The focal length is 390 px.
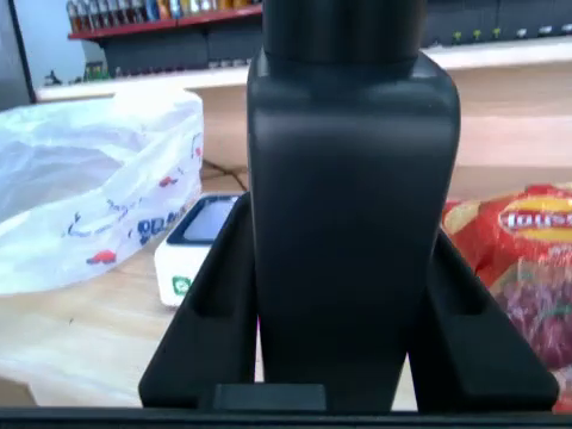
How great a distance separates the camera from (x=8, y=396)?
1.091ft

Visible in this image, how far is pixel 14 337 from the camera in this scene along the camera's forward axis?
0.35 m

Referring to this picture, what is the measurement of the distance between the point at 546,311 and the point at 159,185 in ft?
1.29

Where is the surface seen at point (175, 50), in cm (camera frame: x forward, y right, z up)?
(212.6, -59.1, 88.4)

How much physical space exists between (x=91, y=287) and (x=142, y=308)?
80 millimetres

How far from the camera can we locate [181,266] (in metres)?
0.33

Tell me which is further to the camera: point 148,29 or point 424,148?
point 148,29

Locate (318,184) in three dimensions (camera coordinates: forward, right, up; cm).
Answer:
(6.6, 0.6, 0.5)

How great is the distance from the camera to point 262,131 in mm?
62

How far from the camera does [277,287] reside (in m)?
0.08

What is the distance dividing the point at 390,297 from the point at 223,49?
221.1cm

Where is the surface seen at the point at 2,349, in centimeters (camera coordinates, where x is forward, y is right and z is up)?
(34.4, -24.3, -11.6)

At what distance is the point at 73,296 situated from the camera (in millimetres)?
401

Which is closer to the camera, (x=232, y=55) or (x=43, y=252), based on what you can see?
(x=43, y=252)

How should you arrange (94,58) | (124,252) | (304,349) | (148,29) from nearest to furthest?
(304,349) → (124,252) → (148,29) → (94,58)

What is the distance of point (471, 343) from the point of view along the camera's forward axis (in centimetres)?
7.3

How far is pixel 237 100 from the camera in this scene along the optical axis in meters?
0.69

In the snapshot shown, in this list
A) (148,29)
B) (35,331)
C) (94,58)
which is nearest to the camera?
(35,331)

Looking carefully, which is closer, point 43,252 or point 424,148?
point 424,148

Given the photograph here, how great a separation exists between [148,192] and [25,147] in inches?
7.51

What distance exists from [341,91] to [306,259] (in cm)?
3.2

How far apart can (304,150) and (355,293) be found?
0.03 m

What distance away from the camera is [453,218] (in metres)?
0.33
